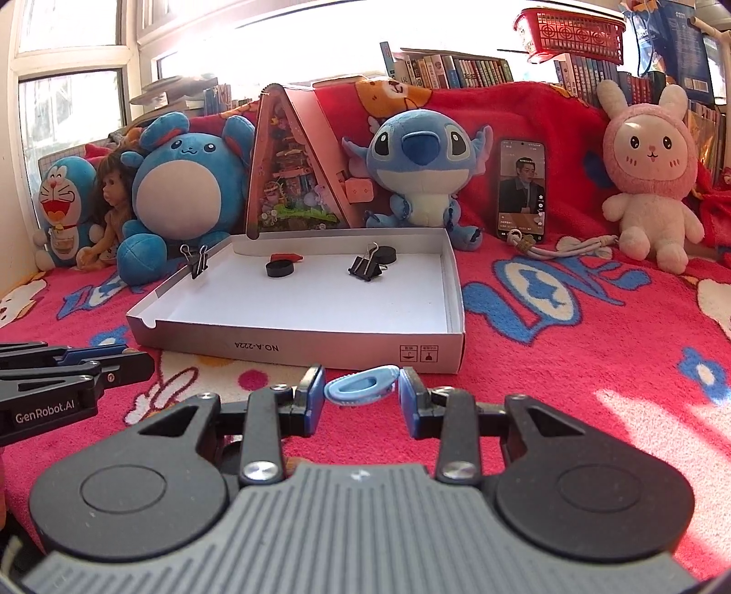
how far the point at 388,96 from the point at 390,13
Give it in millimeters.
313 millimeters
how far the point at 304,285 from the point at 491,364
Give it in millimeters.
215 millimeters
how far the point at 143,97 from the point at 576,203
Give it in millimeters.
845 millimeters
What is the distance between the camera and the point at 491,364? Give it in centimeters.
23.5 centimeters
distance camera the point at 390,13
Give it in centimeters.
55.7 centimeters
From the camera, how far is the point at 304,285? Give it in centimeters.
36.8 centimeters
